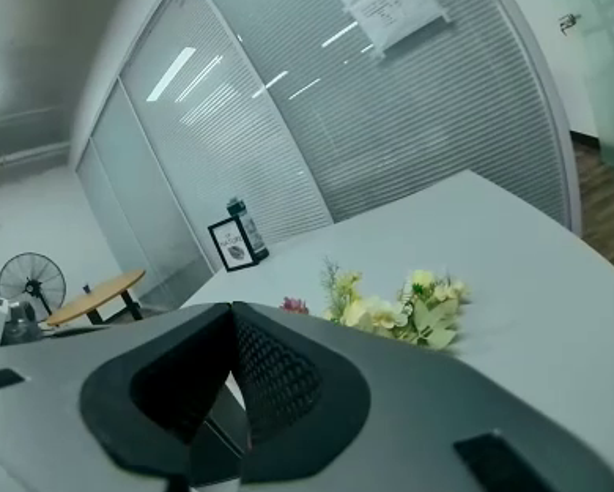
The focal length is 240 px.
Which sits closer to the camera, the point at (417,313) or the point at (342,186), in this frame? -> point at (417,313)
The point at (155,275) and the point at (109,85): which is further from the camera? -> point at (155,275)
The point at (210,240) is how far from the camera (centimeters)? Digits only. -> 168.8
